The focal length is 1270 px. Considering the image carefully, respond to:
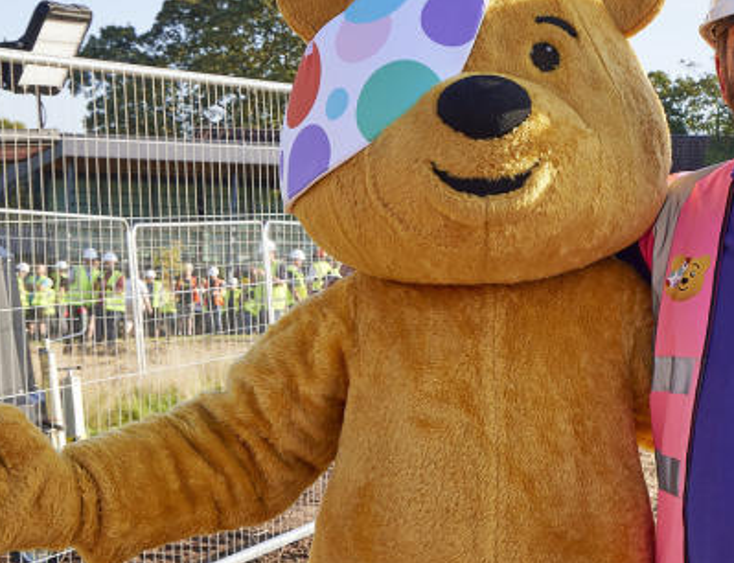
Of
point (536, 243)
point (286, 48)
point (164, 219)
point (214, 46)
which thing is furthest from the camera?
point (214, 46)

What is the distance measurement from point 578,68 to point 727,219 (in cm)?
42

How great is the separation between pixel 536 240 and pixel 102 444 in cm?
98

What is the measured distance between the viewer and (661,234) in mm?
2571

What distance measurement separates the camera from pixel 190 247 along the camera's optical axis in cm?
765

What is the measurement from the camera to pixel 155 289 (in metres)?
7.72

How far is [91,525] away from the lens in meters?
2.57

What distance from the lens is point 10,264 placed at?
254 inches

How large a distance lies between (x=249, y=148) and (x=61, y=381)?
1.68 metres

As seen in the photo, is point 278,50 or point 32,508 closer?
point 32,508

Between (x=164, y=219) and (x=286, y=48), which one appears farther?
(x=286, y=48)

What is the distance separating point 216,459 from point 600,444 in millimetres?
797

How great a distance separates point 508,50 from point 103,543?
1.26 m

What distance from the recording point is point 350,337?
267 cm

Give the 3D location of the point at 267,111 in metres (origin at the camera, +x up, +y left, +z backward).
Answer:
(0.96, 0.54, -7.33)

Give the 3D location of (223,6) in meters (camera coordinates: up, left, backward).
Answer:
(12.14, 6.21, -58.01)

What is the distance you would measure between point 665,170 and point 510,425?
24.7 inches

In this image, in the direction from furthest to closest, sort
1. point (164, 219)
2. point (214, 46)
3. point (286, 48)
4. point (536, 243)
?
1. point (214, 46)
2. point (286, 48)
3. point (164, 219)
4. point (536, 243)

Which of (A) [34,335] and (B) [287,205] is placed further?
(A) [34,335]

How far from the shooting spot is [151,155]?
737 centimetres

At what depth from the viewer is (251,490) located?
2722mm

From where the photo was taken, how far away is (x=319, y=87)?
2617 millimetres

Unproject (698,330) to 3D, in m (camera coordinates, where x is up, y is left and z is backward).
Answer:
(-0.09, -0.63, -2.37)
